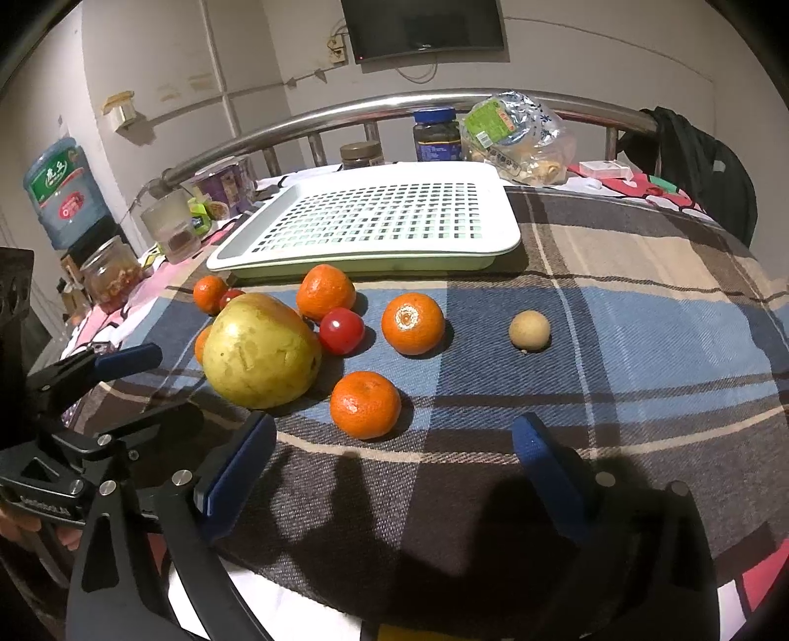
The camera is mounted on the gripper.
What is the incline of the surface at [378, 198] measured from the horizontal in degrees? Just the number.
1
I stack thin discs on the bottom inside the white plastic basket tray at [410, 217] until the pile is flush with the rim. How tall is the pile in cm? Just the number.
2.7
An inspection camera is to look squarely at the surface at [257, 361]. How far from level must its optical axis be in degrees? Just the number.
31
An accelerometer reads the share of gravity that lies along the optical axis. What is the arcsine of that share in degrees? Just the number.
43
